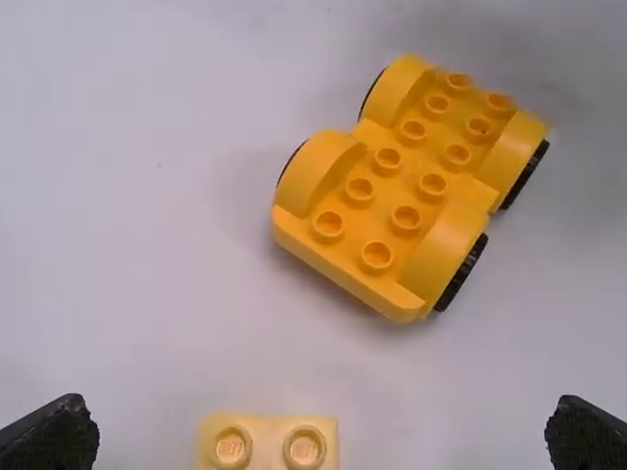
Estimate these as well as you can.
<question>If I'm looking through this camera, how far away is point (x=289, y=333) in centimetres? Tell me briefly.</question>
<answer>Somewhere near 14.0 cm.</answer>
<question>how much further is point (x=239, y=103) than point (x=258, y=282) from the cam
Report lengths in centimetres. Tell me briefly.</question>
<answer>Estimated 4.2 cm.</answer>
<question>camera to point (x=620, y=183) distance pls
Report lengths in centimetres. Tell me briefly.</question>
<answer>It's about 18.3 cm away.</answer>
<question>Along the viewing direction, how far away is point (x=303, y=380) in centimetres? Tell me briefly.</question>
<answer>13.3 cm.</answer>
<question>Checking: how far is point (x=142, y=340) from my camera right now in centimetres? Tell me briefly.</question>
<answer>The camera is 13.5 cm from point (x=142, y=340).</answer>
<question>In three-dimensional space, how far apart are point (x=146, y=273) and point (x=258, y=282) in centimetres? Tell me briefly.</question>
<answer>3.5 cm or so.</answer>
<question>What distance is point (x=146, y=273) from the camera at in centimetres? Tell me briefly.</question>
<answer>I'd estimate 14.7 cm.</answer>
